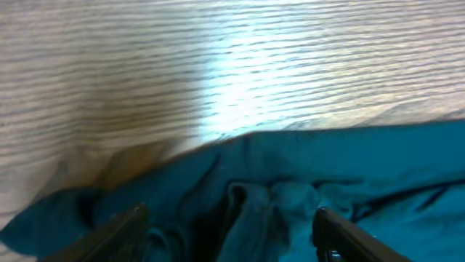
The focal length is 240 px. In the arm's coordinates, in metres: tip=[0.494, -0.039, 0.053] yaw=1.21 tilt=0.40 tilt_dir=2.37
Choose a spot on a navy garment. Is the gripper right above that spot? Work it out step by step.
Navy garment: pixel (233, 197)
Going straight down, the gripper lands at: (216, 176)
Error right in the picture ~ 0.011 m
Error up in the picture ~ -0.014 m
Picture right, in the arm's axes = (cos(yaw), sin(yaw)) = (cos(1.21), sin(1.21)) = (0.353, 0.936)
Picture up, in the arm's axes = (-sin(yaw), cos(yaw)) = (-0.936, 0.353)
Move = error right * picture right + error up * picture up = 0.011 * (0.353, 0.936) + (-0.014) * (-0.936, 0.353) = (0.017, 0.005) m
Target = tip + move = (0.494, -0.039) + (0.017, 0.005) = (0.511, -0.034) m
Length of the move = sqrt(0.017**2 + 0.005**2) = 0.018 m
Lined up (within 0.02 m)? 0.018 < 0.02, so yes
